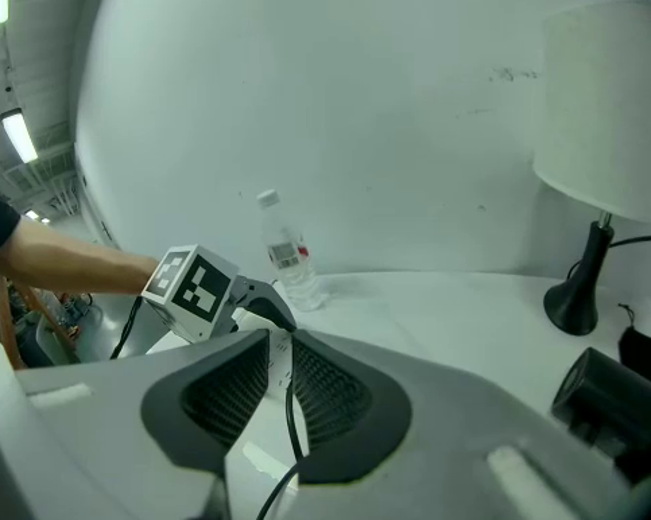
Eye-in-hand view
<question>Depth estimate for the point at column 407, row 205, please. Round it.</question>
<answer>Approximately 0.34 m</answer>
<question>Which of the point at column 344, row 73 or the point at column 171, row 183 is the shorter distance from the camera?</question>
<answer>The point at column 344, row 73</answer>
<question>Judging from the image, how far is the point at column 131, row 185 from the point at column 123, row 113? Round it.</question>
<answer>Approximately 0.41 m</answer>
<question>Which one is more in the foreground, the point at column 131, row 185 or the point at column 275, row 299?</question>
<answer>The point at column 275, row 299</answer>
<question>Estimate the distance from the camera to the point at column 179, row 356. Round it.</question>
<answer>Approximately 0.06 m</answer>
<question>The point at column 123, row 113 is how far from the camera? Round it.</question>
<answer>Approximately 0.46 m</answer>
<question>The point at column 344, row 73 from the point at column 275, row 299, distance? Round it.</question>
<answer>Approximately 0.36 m</answer>
